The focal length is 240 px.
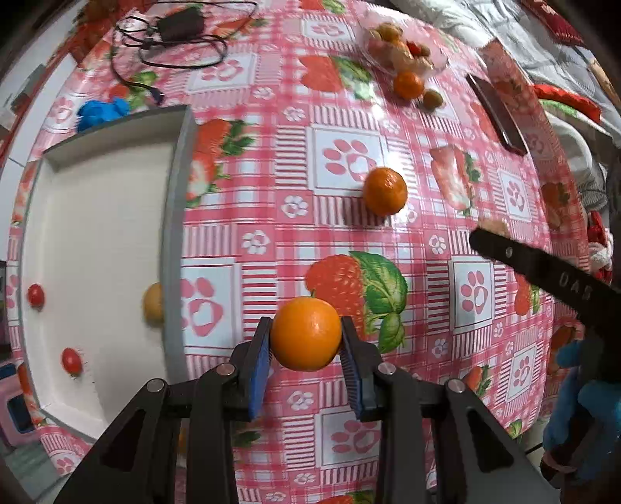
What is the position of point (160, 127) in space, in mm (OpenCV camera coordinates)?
(-130, -122, 160)

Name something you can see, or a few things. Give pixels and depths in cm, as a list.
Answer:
- white tray (172, 217): 14.0 cm
- tangerine (305, 334): 9.9 cm
- checked tablecloth (352, 434): 16.9 cm
- yellowish fruit (153, 306): 13.6 cm

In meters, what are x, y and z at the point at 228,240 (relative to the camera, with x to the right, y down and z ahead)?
(-0.059, -0.018, 0.173)

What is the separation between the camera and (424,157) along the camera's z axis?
0.678 ft

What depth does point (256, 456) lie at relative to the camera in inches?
6.12

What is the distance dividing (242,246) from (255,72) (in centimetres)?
19.3

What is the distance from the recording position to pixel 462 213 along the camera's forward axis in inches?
8.10

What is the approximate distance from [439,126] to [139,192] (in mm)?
321

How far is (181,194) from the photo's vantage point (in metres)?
0.15

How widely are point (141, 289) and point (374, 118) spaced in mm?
265

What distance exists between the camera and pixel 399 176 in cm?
16.6

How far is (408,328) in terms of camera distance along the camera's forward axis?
18.5 centimetres

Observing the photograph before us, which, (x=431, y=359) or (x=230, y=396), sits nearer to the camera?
(x=230, y=396)

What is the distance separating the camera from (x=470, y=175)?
21.5 cm

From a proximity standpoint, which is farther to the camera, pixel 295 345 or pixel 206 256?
pixel 206 256

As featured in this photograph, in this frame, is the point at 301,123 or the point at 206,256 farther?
the point at 301,123

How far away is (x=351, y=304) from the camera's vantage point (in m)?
0.18

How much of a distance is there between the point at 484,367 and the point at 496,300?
0.08 meters
